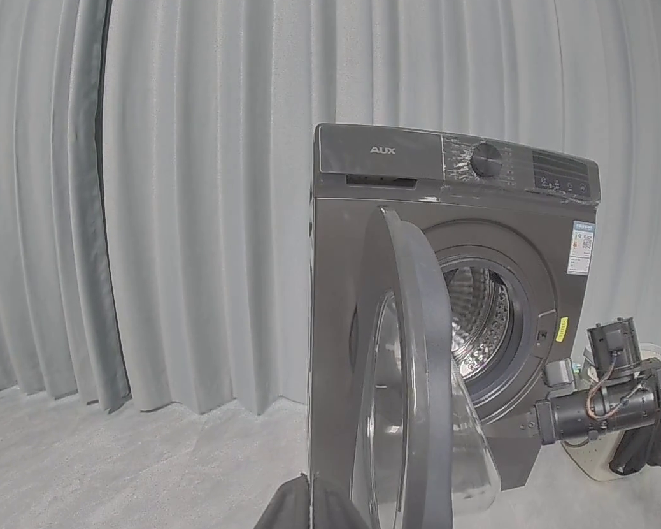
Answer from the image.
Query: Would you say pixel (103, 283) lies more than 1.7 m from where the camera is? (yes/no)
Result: no
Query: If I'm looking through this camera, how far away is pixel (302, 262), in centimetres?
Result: 104.0 cm, roughly.
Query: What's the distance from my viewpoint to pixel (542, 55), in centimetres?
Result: Pixel (542, 55) sits about 96.2 cm away.
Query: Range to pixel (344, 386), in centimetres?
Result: Maybe 60.5 cm.
